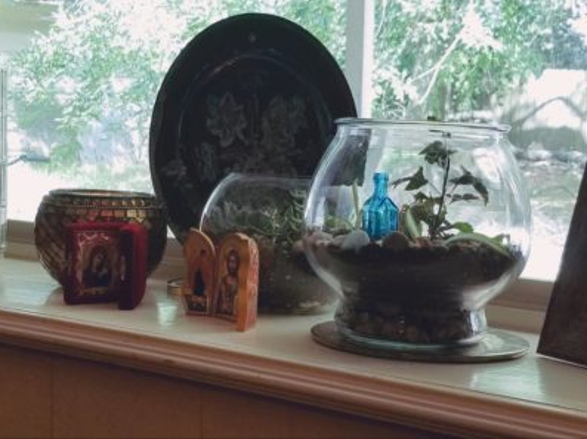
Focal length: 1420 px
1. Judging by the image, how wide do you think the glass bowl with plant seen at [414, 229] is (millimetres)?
200 millimetres
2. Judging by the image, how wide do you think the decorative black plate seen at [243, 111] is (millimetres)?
235 millimetres
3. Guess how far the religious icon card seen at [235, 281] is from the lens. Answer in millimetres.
1374 millimetres
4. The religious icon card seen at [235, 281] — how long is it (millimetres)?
92 millimetres
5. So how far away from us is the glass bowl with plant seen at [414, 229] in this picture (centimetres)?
124.5 centimetres
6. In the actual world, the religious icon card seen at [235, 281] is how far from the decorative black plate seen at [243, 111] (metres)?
0.238 metres
